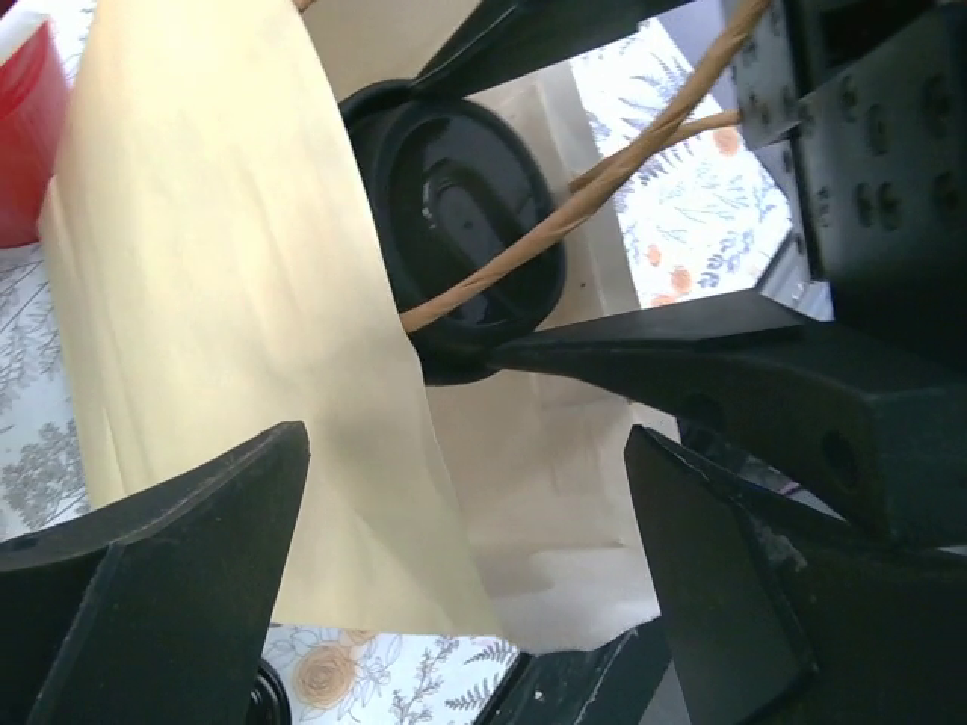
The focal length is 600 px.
Distance from the jaw tips to the black lid at 458,189 along the approach axis? Tell me briefly.

60 millimeters along the approach axis.

